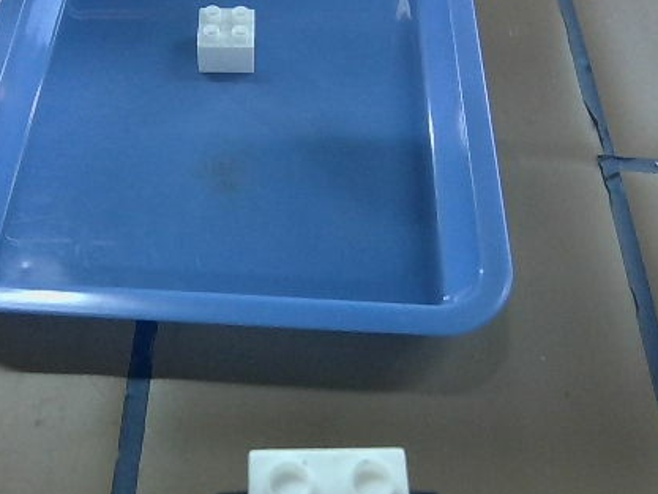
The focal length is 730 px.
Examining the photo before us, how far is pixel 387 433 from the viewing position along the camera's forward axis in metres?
0.316

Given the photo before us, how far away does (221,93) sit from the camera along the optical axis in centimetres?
41.7

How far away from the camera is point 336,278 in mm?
356

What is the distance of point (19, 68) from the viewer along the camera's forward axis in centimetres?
39.5

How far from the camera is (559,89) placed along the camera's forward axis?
17.53 inches

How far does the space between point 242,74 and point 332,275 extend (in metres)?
0.142

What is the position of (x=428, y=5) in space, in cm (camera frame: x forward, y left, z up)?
(46.3, -6.1, 14.8)

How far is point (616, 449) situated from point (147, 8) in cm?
35.5

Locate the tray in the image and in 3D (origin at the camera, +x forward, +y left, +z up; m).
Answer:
(207, 302), at (0.310, 0.052, -0.024)

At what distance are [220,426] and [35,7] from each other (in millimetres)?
270

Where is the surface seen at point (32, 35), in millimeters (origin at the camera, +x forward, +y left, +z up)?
(410, 168, 120)

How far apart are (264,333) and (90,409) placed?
0.274ft

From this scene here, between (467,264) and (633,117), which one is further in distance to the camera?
(633,117)

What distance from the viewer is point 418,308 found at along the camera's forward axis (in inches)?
12.34

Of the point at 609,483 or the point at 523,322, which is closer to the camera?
the point at 609,483

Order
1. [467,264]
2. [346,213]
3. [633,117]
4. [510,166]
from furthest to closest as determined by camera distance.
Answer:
[633,117] > [510,166] > [346,213] > [467,264]

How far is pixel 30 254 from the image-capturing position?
13.63 inches

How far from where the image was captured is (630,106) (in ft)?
1.451
